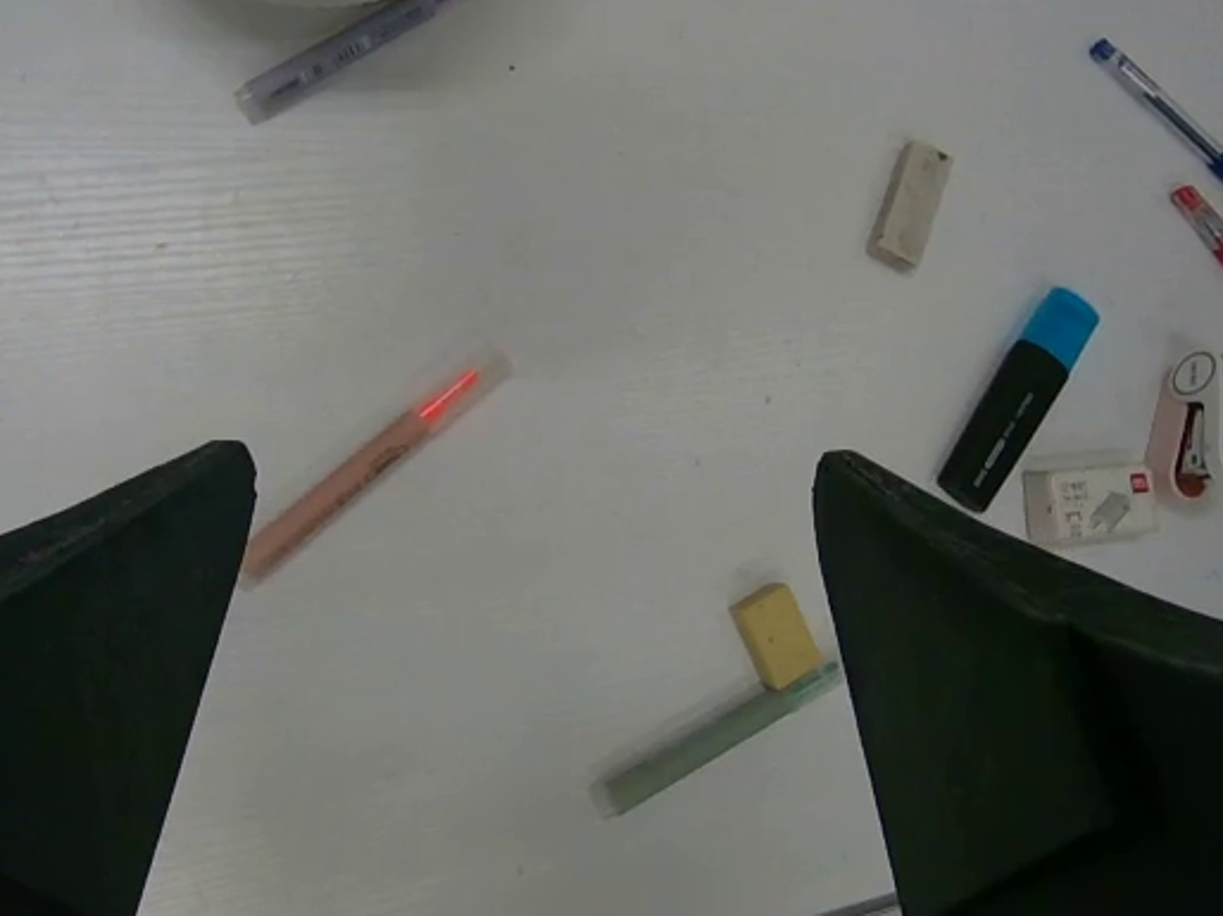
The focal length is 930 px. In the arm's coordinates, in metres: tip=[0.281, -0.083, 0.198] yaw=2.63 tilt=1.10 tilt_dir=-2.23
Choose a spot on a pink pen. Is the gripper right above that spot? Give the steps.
Pink pen: at (369, 460)
Where the gripper would land: (394, 507)
Gap right in the picture: about -0.010 m
Gap up in the picture: about 0.016 m
Picture right, in the arm's axes = (cos(yaw), sin(yaw)) = (cos(2.63), sin(2.63)) = (-0.872, 0.490)
Picture up, in the arm's axes = (-sin(yaw), cos(yaw)) = (-0.490, -0.872)
Move = gap right * picture right + gap up * picture up = -0.010 * (-0.872, 0.490) + 0.016 * (-0.490, -0.872) = (0.001, -0.019) m
Goal = tip + move = (0.281, -0.083) + (0.001, -0.019) = (0.282, -0.102) m
Length of the move = sqrt(0.001^2 + (-0.019)^2) = 0.019 m
Lined up (within 0.02 m)? 0.019 < 0.02, so yes
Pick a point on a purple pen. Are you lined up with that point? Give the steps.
Purple pen: at (369, 41)
Where the gripper would land: (394, 507)
Gap right in the picture: about -0.018 m
Gap up in the picture: about 0.170 m
Picture right, in the arm's axes = (cos(yaw), sin(yaw)) = (cos(2.63), sin(2.63)) = (-0.872, 0.490)
Picture up, in the arm's axes = (-sin(yaw), cos(yaw)) = (-0.490, -0.872)
Move = gap right * picture right + gap up * picture up = -0.018 * (-0.872, 0.490) + 0.170 * (-0.490, -0.872) = (-0.068, -0.157) m
Goal = tip + move = (0.281, -0.083) + (-0.068, -0.157) = (0.213, -0.240) m
Length of the move = sqrt((-0.068)^2 + (-0.157)^2) = 0.171 m
Lined up (within 0.02 m)? 0.171 >= 0.02, so no
